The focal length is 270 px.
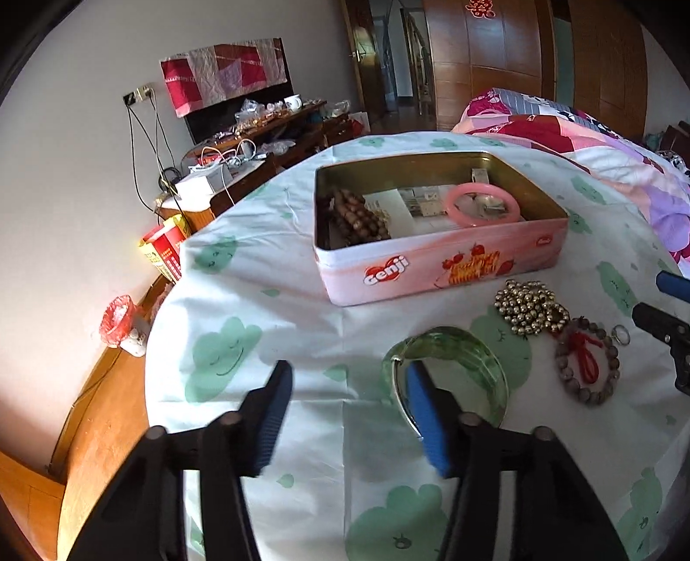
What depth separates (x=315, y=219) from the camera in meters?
0.18

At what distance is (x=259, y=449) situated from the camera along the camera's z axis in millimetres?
65

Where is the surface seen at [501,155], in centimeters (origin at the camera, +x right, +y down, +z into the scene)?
(24.4, -20.2, 33.5)

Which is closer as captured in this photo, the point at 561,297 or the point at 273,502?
the point at 273,502

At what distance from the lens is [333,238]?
208mm

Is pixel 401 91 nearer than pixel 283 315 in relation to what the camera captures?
No

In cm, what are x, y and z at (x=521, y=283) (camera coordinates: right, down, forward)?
(13.0, 0.0, 16.6)

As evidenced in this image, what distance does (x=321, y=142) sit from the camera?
5.218 feet

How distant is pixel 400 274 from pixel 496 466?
0.13 metres

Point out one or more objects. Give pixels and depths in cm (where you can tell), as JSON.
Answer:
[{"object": "red tassel", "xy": [589, 363]}, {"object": "cluttered wooden cabinet", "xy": [258, 141]}, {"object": "green glass bangle", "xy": [450, 350]}, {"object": "wooden floor", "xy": [98, 433]}, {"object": "gold bead string", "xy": [528, 306]}, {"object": "open pink tin", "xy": [437, 262], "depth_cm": 16.3}]

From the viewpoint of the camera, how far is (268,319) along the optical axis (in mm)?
168

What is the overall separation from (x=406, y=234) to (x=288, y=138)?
1545 millimetres

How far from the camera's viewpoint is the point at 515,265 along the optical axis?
0.554ft

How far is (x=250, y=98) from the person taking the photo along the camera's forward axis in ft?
4.13

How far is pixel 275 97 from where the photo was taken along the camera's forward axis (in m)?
1.43

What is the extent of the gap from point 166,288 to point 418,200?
1.26m

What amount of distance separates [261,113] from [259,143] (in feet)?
0.57

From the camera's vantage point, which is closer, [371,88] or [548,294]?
[548,294]
